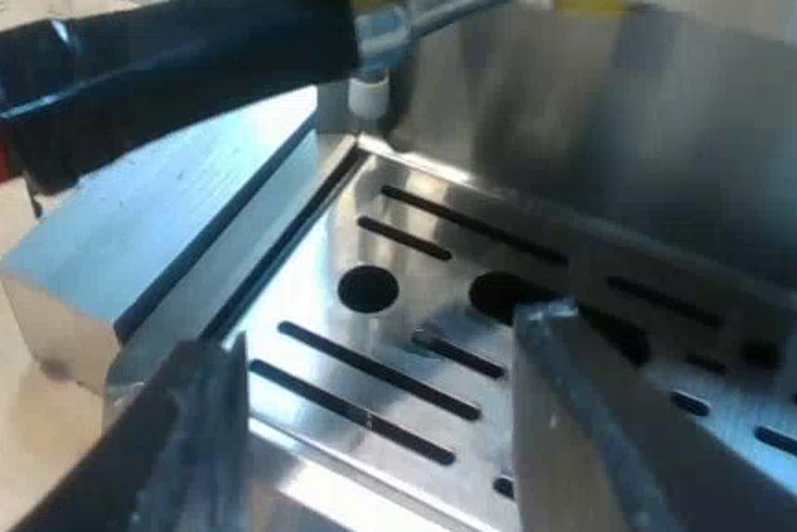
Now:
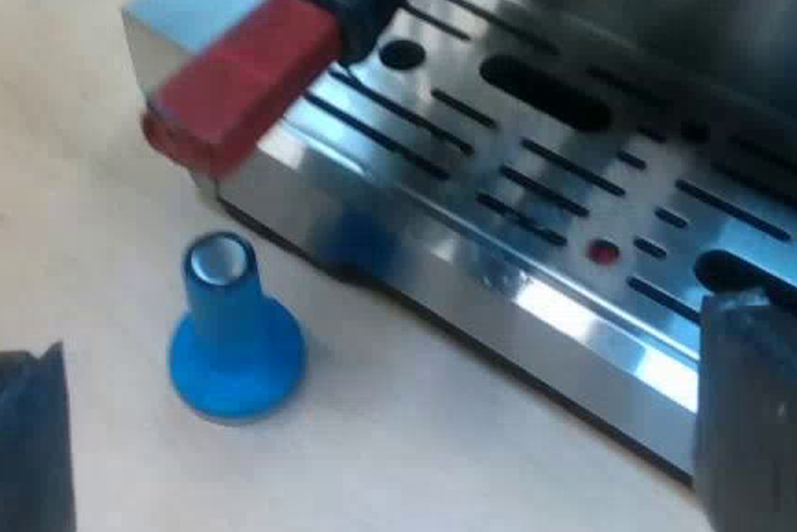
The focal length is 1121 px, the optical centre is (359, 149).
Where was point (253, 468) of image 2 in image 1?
out of view
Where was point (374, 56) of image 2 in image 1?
[334, 295]
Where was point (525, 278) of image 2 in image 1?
out of view
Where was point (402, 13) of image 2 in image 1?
[361, 232]
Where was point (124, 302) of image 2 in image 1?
out of view
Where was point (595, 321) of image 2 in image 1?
out of view
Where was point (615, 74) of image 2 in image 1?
[642, 287]
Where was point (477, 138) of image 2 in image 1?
[486, 401]
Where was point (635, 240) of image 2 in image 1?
hidden
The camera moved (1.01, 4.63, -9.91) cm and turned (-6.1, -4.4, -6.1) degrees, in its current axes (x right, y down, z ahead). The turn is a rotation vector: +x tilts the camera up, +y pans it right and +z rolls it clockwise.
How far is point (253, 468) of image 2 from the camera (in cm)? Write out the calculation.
In image 1: out of view, so can't triangulate
Depth ≈ 39.8 cm
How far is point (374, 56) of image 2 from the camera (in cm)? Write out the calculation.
In image 1: (334, 295)
Lens distortion: small
Without the rotation = (334, 295) rotated by (6.1, 4.4, 6.1) degrees = (411, 176)
Disparity in y = 176 - 56 = 120 px
Pixels from centre = 176 - 149 = 27 px
Depth = (focal length * move down - pixels from centre * move ahead) / disparity = (1121 * 4.63 - 27 * (-9.91)) / 120 = (5190.23 - (-267.57)) / 120 = 5457.8 / 120 = 45.5 cm
